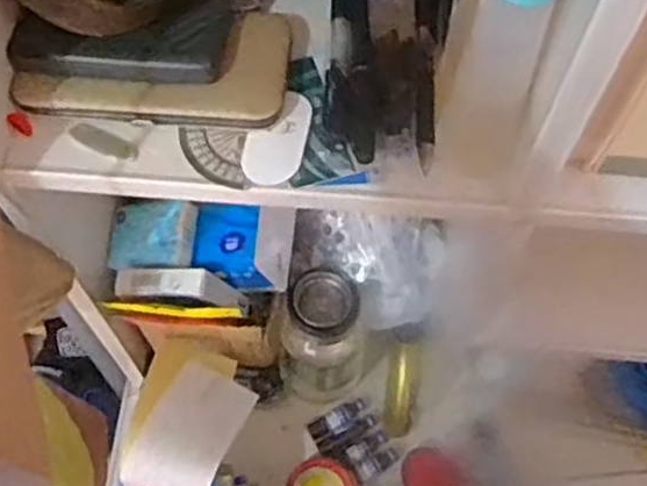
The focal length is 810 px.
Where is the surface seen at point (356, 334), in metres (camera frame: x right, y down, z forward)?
(0.030, 0.086, 0.769)

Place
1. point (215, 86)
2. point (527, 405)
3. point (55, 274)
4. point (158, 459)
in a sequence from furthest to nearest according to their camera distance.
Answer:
1. point (527, 405)
2. point (158, 459)
3. point (55, 274)
4. point (215, 86)

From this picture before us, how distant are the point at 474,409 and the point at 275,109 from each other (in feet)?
1.564

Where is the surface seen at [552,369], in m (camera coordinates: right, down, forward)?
(0.230, 0.127, 0.821)

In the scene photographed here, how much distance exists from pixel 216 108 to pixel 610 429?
57.1 cm

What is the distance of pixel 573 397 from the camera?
82.1 cm

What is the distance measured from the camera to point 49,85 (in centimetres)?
46.1

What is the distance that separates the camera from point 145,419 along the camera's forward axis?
0.707 m

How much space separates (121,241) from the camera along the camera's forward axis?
26.37 inches

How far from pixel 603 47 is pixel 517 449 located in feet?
1.850

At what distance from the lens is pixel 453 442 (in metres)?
0.824

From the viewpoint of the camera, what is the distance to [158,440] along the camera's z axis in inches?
27.41

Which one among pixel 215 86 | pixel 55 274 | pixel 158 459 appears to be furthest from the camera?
pixel 158 459

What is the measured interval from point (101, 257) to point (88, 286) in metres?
0.032

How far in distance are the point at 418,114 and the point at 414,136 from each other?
0.55 inches

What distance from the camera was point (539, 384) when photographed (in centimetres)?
81.8

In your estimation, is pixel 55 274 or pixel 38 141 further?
pixel 55 274

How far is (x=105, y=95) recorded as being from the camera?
1.506 feet

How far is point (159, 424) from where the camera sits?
703 millimetres

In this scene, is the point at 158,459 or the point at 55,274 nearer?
the point at 55,274

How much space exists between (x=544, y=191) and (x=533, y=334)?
29.7 cm

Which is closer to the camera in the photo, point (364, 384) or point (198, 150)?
point (198, 150)

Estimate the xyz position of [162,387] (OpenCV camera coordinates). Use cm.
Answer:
(-14.7, 13.1, 73.6)
